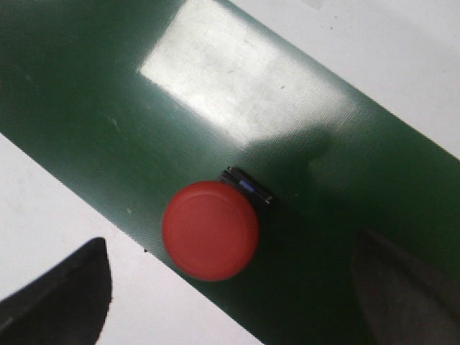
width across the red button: 1.4 inches.
